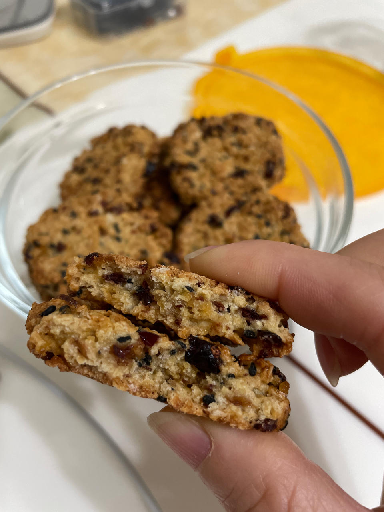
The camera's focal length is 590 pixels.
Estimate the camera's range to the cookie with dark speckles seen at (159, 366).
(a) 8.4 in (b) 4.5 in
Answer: (b)
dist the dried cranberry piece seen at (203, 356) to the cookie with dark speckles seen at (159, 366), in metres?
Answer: 0.009 m
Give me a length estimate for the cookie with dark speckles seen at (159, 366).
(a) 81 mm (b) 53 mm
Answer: (b)
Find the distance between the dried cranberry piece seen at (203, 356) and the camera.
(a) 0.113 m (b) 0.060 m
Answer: (a)
